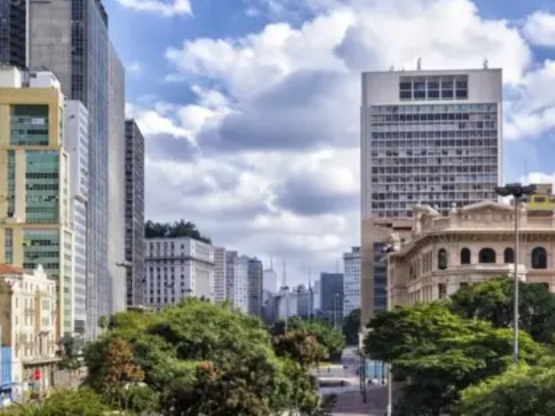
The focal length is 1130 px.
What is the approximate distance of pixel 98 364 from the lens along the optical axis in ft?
232

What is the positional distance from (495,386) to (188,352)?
4737cm

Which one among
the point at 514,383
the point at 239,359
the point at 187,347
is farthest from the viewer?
the point at 187,347

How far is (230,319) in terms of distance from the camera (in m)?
78.4

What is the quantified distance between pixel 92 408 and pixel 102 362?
31601 millimetres

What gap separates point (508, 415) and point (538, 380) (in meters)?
1.29

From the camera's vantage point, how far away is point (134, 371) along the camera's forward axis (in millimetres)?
66344

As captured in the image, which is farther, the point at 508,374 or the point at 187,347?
the point at 187,347

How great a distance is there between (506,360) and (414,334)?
38.3 ft

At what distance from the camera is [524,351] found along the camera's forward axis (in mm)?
59660

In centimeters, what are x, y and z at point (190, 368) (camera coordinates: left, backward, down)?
(533, -6950, 981)

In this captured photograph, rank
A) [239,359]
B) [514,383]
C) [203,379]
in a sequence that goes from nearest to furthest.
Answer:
[514,383]
[203,379]
[239,359]

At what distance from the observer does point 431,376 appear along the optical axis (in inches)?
2419

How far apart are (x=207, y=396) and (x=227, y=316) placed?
93.9 feet

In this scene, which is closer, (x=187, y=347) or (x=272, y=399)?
(x=272, y=399)

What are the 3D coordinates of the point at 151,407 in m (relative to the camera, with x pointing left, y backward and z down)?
(7.21, -65.31, 11.42)

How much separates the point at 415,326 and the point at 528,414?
141 ft

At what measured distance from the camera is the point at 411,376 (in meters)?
63.9

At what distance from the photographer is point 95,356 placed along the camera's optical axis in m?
71.8

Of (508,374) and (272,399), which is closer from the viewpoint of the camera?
(508,374)

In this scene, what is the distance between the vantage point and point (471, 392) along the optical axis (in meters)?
32.0

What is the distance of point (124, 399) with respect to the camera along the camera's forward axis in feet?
206

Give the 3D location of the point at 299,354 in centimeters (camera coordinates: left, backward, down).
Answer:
(-134, -6921, 891)
